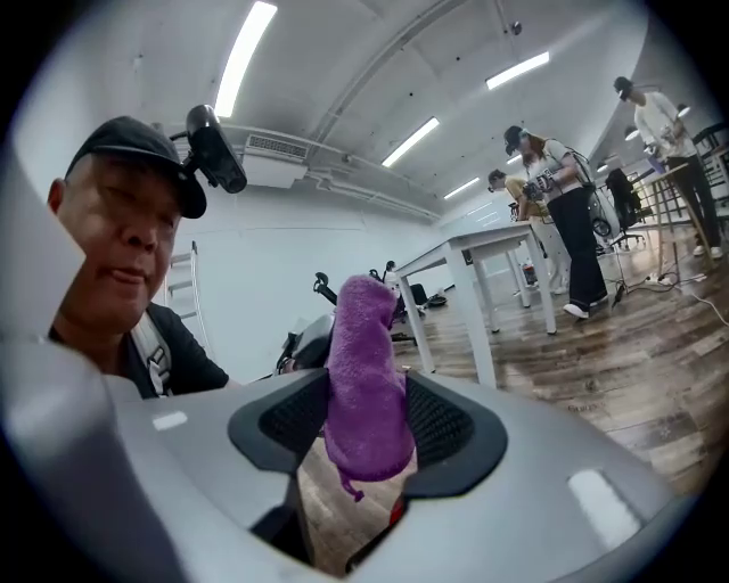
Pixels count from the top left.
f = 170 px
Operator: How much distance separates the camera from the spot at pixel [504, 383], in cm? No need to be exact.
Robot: 66
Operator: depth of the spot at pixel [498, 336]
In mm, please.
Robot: 1169
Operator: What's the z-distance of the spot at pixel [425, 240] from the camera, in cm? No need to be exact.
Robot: 543
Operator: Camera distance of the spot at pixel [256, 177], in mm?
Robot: 2052
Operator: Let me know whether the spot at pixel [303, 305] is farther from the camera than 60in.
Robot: yes
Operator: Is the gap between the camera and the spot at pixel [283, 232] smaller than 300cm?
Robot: yes
